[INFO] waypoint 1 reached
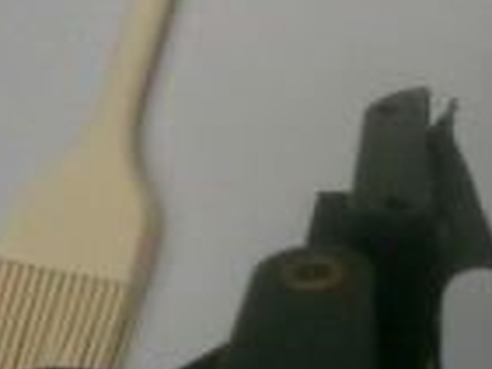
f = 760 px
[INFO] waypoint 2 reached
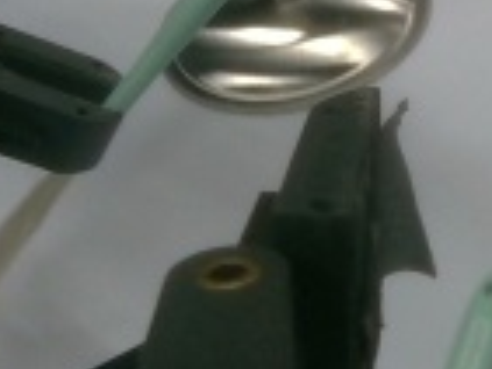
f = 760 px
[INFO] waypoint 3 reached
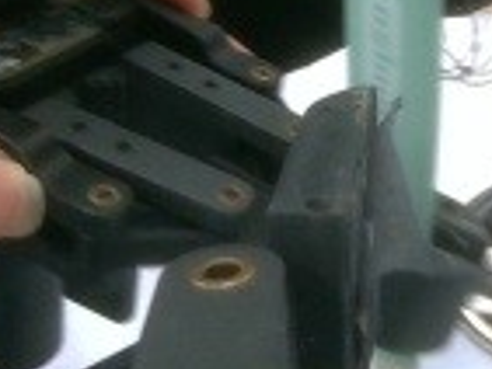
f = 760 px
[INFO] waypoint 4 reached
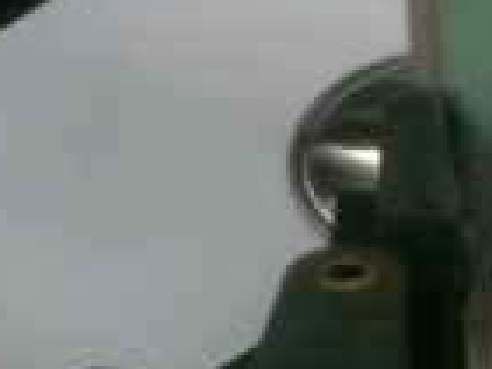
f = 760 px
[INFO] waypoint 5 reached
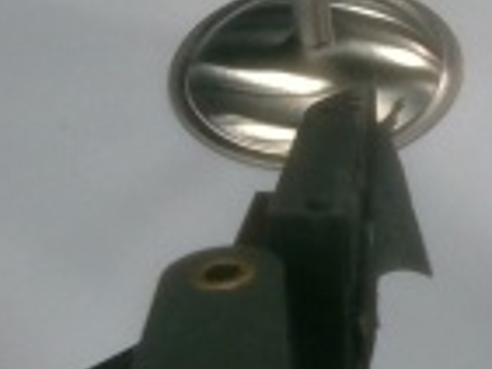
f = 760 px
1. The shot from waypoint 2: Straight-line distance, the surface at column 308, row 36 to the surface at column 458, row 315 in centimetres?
17.2cm
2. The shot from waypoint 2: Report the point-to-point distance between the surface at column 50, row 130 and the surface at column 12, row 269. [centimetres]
13.6cm
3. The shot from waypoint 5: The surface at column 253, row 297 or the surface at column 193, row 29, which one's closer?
The surface at column 253, row 297
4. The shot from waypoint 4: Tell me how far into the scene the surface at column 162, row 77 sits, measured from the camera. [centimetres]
44.1cm
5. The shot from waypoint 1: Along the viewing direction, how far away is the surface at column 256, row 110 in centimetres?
16.8cm
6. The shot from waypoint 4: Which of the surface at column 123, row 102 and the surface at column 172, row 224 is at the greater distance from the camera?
The surface at column 123, row 102
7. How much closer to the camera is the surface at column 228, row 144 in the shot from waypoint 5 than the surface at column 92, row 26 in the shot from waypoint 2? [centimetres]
9.1cm
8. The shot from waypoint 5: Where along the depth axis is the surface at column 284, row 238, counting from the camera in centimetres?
7.6cm
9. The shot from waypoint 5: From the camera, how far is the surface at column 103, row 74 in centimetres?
39.7cm
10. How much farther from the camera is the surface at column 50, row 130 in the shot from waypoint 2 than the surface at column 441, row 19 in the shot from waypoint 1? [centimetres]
6.7cm
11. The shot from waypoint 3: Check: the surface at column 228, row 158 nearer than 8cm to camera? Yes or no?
No
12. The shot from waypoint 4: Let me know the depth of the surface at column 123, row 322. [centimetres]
34.1cm
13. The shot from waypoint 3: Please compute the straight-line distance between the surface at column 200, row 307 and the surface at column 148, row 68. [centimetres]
12.8cm
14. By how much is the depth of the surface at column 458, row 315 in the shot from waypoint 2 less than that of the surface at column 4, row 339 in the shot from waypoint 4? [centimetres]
7.9cm
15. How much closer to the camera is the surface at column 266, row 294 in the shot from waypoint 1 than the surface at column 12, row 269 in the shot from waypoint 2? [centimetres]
26.9cm
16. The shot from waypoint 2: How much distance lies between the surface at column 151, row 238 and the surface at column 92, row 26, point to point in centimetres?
16.3cm
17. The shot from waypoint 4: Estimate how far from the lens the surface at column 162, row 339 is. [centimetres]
33.2cm
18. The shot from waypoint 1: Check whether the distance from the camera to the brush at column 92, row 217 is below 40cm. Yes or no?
Yes
